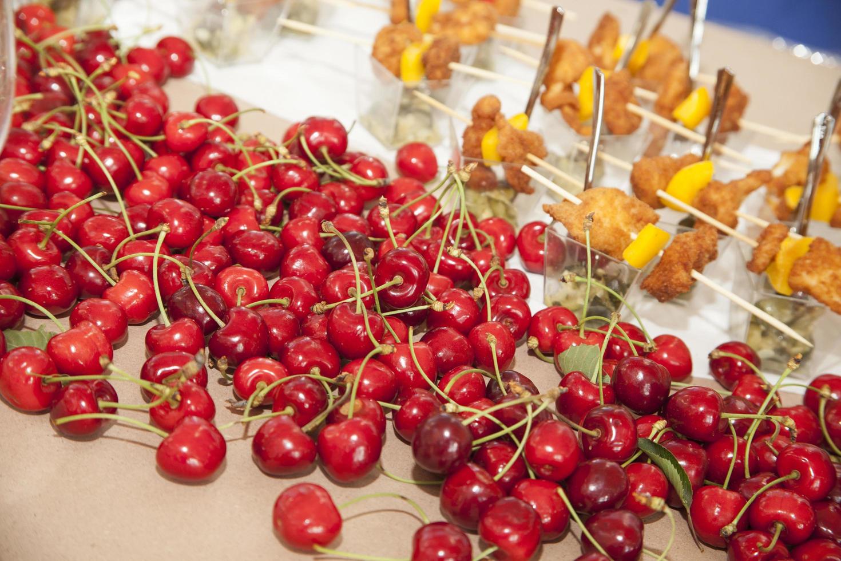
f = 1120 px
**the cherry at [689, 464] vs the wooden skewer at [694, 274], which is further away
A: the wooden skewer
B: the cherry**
A: the wooden skewer

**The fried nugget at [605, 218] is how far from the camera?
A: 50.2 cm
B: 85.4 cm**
A: 50.2 cm

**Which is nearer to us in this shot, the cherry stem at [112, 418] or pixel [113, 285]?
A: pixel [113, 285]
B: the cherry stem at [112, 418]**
B: the cherry stem at [112, 418]

